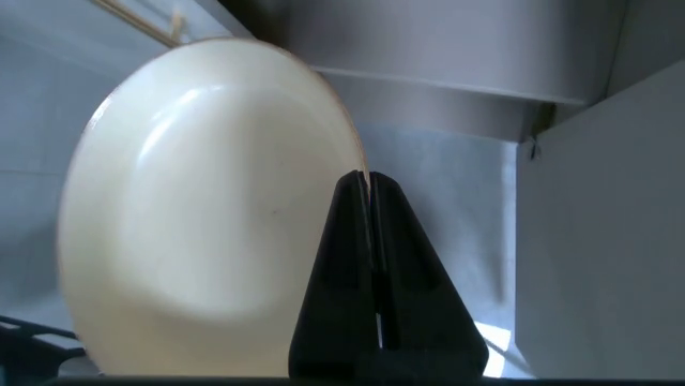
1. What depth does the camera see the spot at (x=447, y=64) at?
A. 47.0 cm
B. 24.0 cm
A
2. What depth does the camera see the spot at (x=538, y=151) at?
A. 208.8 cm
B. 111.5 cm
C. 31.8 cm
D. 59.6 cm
D
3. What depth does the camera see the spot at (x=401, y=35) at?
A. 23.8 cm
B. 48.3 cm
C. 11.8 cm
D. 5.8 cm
B
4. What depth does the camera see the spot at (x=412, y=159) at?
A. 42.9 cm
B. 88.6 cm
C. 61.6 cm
B
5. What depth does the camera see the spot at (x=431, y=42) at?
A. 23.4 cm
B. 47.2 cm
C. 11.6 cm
B
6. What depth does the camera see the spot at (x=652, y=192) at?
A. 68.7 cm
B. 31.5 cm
B
